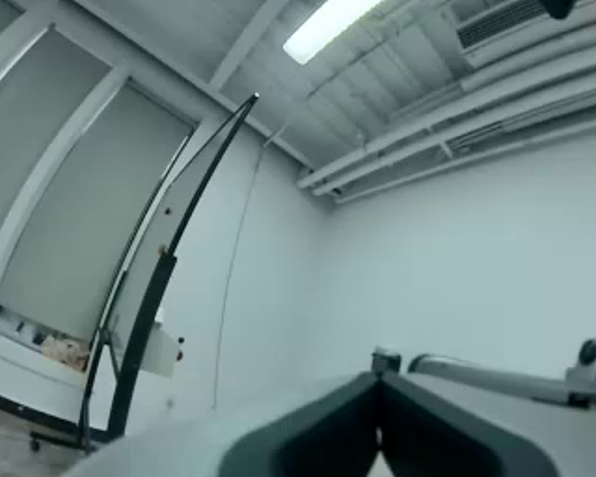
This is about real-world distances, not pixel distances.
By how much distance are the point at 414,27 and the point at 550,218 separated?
139.5cm

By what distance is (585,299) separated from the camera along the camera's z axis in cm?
82.4

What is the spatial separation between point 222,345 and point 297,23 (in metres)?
2.323

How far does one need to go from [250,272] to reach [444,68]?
6.874 feet

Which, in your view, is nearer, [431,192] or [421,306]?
[421,306]

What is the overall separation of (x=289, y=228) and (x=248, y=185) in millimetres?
534

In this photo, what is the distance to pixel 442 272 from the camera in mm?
1555

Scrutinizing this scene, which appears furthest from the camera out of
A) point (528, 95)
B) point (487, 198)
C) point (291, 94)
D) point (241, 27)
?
point (291, 94)

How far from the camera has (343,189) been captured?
2881 mm

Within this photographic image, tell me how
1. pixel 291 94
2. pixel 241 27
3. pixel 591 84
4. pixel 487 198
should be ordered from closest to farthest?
1. pixel 591 84
2. pixel 487 198
3. pixel 241 27
4. pixel 291 94

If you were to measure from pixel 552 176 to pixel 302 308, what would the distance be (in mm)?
2181

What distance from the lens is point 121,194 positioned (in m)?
2.010

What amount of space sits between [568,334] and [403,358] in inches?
36.73

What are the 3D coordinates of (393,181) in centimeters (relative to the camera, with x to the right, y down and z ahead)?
(79.1, -48.4, 221.2)

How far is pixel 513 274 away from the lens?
3.872ft

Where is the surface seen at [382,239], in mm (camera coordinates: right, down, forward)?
(661, 7, 2118)

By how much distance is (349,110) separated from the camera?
216.2 cm

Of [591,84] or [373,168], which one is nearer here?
[591,84]

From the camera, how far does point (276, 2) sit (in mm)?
1357

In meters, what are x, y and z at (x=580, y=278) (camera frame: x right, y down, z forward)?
(1.292, 0.197, 0.879)

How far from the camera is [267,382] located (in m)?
2.157

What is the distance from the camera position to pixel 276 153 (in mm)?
2694

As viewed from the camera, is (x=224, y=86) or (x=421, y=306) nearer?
(x=421, y=306)
